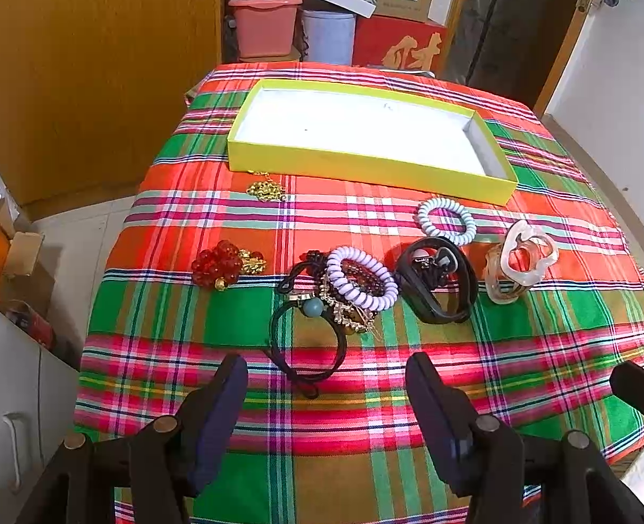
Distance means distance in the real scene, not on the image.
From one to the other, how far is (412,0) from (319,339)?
129.2 centimetres

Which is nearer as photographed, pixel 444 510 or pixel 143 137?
pixel 444 510

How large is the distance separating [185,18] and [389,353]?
2.598ft

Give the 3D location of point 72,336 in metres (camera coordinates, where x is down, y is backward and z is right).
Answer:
(0.186, -0.650, -0.646)

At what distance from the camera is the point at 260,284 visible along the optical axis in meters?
0.221

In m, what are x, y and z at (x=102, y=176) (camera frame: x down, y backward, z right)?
(-0.268, -0.820, -0.673)

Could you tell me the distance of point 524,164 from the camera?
0.364 m

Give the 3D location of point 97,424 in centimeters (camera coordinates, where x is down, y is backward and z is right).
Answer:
(9.8, -14.9, -13.9)

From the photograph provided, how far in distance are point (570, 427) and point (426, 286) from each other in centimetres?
16.1

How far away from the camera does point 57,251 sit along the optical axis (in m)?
0.789

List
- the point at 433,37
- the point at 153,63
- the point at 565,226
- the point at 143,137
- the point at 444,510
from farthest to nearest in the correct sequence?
the point at 433,37 > the point at 143,137 > the point at 153,63 > the point at 565,226 > the point at 444,510

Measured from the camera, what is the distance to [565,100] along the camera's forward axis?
144.7 centimetres

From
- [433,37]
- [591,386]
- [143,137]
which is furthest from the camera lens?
[433,37]

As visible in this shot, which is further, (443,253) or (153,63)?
(153,63)

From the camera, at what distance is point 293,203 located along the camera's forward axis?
0.271 metres

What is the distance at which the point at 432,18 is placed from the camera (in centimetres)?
107.4

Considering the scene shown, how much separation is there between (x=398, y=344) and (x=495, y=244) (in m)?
0.141

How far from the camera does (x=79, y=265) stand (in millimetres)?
774

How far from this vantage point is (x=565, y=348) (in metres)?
0.209

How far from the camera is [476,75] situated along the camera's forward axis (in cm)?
163.2

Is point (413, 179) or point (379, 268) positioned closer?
point (379, 268)

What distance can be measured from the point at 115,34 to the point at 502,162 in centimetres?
81.6

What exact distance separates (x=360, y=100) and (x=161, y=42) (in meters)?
0.568
